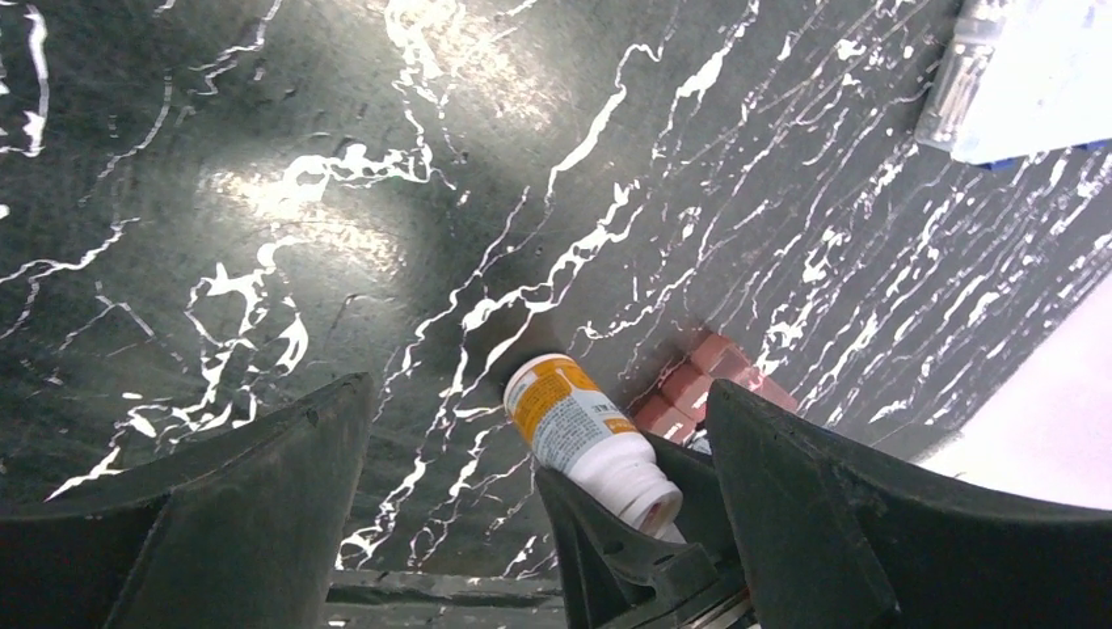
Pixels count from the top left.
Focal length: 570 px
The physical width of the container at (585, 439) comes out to 4.3 centimeters.
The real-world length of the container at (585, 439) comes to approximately 11.2 centimeters.
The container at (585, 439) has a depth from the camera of 27.1 centimeters.
